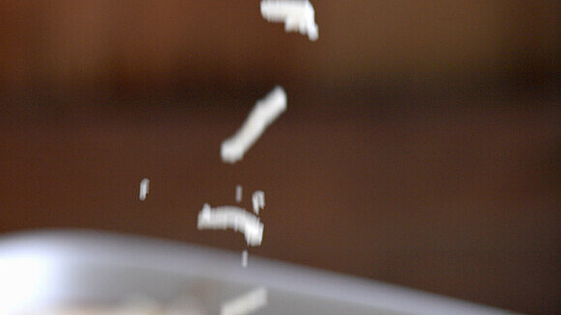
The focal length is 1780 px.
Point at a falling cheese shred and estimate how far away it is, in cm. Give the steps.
Pixel: (254, 125)
Edges: (225, 160), (283, 90)
Size in pixels = sqrt((283 - 225)^2 + (160 - 90)^2) = 91 px
Physical size ≈ 1.9 cm
Depth = focal length * physical size / size in pixels = 1780 * 1.9 / 91 = 37.2 cm
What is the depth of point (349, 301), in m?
0.473
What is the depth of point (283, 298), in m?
0.485
